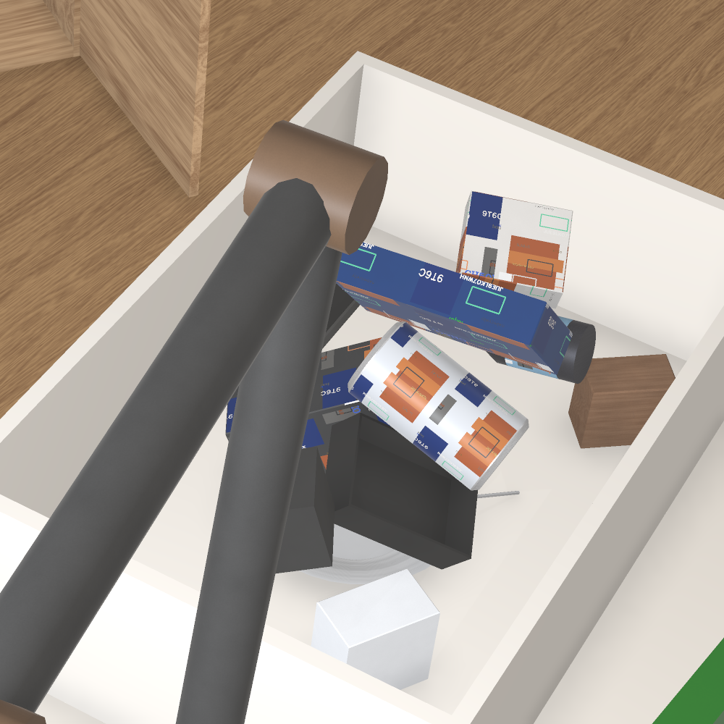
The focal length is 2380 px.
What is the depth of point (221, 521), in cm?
133.0
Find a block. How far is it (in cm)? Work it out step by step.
Position in the image: (618, 398)
Edges: (619, 357), (625, 444)
Size in pixels = √((625 − 619)² + (444 − 357)²) = 87 px
Physical size ≈ 7.4 cm
Distance = focal length × physical size / size in pixels = 2380 × 7.4 / 87 = 202.4 cm
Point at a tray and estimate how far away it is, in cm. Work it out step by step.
Position in the image: (398, 494)
Edges: (327, 459), (474, 522)
Size in pixels = √((474 − 327)² + (522 − 459)²) = 160 px
Physical size ≈ 12.5 cm
Distance = focal length × physical size / size in pixels = 2380 × 12.5 / 160 = 185.9 cm
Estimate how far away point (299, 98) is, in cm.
342.0
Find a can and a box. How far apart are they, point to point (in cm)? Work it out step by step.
Can: pixel (437, 405), depth ≈ 169.6 cm
Box: pixel (515, 245), depth ≈ 188.4 cm
Difference across the image ≈ 14.0 cm
Depth difference = 188.4 − 169.6 = 18.8 cm
Straight-line distance = √(difference across the image² + depth difference²) = √(14.0² + 18.8²) = 23.4 cm
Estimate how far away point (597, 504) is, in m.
1.668
